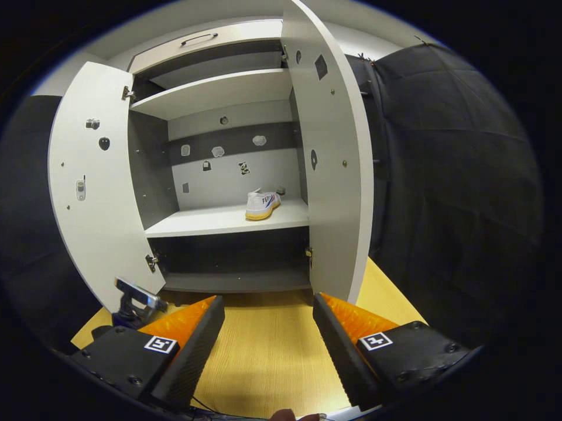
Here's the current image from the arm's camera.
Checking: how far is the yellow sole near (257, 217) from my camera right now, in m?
Close to 0.461 meters.
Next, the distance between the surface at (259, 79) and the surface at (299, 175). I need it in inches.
About 16.1 inches apart.
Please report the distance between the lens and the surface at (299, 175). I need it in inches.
Its depth is about 26.9 inches.
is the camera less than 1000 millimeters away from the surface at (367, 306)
Yes.
